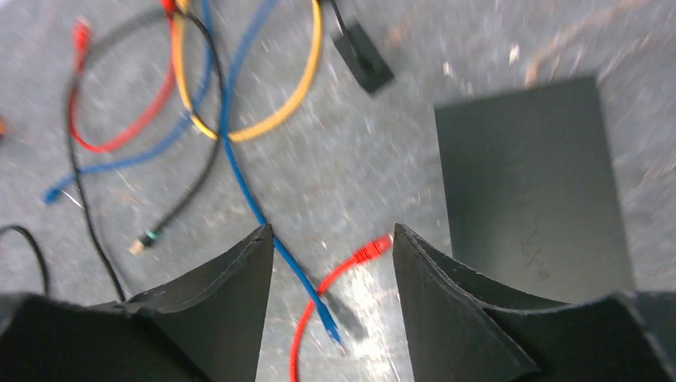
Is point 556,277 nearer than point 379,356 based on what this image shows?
Yes

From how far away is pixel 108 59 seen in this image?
45.8 cm

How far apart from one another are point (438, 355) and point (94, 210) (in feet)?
1.648

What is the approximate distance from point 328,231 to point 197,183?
166mm

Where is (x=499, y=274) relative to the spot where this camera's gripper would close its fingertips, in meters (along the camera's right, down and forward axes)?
(0.112, 0.039, 0.084)

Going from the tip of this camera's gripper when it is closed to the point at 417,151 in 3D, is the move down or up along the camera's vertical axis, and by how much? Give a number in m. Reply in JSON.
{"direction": "up", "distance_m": 0.050}

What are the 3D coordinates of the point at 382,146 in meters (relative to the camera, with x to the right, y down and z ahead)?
(0.039, -0.039, 0.291)

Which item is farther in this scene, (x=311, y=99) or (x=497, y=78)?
(x=311, y=99)

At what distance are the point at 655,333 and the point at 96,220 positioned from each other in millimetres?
538

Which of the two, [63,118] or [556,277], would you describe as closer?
[556,277]

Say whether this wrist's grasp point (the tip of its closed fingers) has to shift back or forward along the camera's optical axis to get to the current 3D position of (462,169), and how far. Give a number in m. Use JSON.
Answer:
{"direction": "forward", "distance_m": 0.102}

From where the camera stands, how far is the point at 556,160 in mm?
226

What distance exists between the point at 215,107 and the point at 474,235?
11.43 inches

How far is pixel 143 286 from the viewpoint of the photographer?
0.401 metres

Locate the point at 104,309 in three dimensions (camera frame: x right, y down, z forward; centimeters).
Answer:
(-3.0, 1.5, 4.4)

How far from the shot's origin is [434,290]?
0.086m

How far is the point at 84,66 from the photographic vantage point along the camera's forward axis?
18.86 inches

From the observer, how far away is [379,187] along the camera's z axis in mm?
290

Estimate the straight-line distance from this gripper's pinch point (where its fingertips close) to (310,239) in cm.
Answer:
16.8

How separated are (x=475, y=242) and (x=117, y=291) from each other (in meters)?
0.408

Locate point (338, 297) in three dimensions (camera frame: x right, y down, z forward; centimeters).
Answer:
(0.2, 9.1, 29.9)

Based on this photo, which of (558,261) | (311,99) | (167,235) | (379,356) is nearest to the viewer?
(558,261)

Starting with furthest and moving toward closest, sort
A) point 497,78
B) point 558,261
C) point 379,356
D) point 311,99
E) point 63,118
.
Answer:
1. point 63,118
2. point 311,99
3. point 379,356
4. point 497,78
5. point 558,261

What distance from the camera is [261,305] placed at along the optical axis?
12.2 centimetres

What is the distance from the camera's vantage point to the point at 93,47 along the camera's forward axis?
47.2 centimetres

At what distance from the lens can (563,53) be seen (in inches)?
9.46

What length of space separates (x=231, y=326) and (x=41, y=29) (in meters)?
0.684
